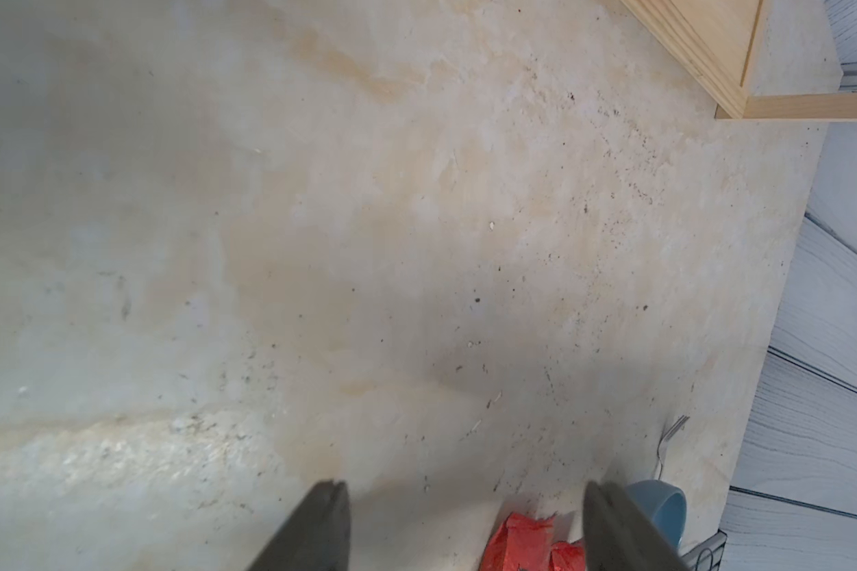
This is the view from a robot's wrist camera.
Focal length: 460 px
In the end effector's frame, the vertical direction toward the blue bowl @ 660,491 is down.
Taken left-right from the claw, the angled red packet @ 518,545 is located 0.04 meters right.
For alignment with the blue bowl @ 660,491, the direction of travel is right.
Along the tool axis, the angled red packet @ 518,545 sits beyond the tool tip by 0.12 meters.
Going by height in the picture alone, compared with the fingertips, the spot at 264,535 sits lower.
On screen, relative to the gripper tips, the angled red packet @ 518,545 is lower.
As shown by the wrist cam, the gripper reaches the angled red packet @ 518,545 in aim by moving down.
